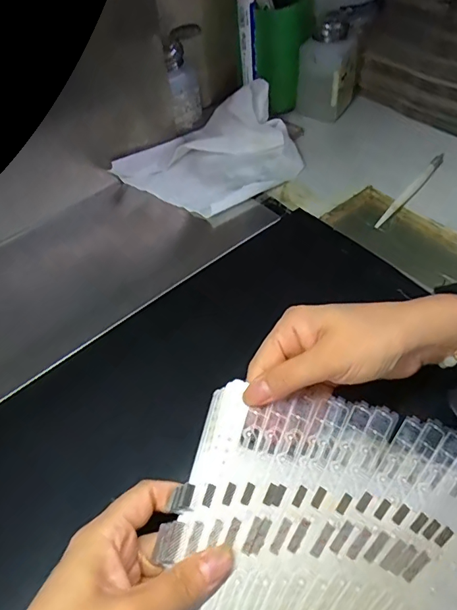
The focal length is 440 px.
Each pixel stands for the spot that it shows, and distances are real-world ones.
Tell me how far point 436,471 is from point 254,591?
0.126 metres

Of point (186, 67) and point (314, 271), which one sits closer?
point (314, 271)

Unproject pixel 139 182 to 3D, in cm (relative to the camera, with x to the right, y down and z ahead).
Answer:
(-9.8, -13.6, 48.8)

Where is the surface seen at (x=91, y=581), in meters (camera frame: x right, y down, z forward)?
(-0.062, 0.126, 0.201)

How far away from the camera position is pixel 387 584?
229mm

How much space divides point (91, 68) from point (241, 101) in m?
0.156

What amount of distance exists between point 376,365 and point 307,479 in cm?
7.8

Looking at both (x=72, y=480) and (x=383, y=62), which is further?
(x=72, y=480)

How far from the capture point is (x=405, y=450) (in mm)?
271

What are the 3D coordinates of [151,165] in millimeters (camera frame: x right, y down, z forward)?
(-88, -159, 504)

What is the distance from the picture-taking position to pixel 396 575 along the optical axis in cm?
23.1

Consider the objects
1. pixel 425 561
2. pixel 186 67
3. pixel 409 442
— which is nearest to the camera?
pixel 425 561

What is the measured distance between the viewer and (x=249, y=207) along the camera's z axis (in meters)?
0.449

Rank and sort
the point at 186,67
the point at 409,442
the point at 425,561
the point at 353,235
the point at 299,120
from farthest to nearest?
1. the point at 299,120
2. the point at 186,67
3. the point at 353,235
4. the point at 409,442
5. the point at 425,561

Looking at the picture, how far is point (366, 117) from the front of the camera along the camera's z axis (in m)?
0.542

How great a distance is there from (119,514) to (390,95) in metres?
0.534

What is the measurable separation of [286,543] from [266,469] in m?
0.039

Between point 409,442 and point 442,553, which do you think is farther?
point 409,442

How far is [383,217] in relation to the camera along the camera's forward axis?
0.429 meters

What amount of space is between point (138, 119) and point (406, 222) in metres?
0.293

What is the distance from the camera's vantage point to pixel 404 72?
507 millimetres

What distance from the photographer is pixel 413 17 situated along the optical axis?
47.6 cm

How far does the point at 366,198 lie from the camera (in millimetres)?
456
